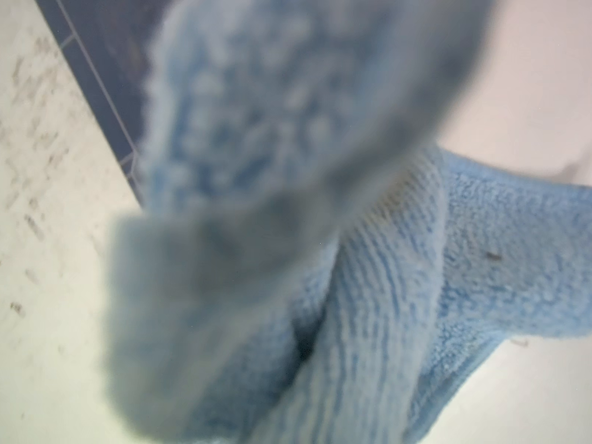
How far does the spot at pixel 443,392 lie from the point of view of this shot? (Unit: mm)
79 millimeters
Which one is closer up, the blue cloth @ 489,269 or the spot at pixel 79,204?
the blue cloth @ 489,269
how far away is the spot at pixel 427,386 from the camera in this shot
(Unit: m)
0.079 meters
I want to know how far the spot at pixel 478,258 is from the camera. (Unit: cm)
7.6 centimeters
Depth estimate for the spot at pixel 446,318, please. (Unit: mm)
77 millimeters
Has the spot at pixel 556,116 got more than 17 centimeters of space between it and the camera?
no
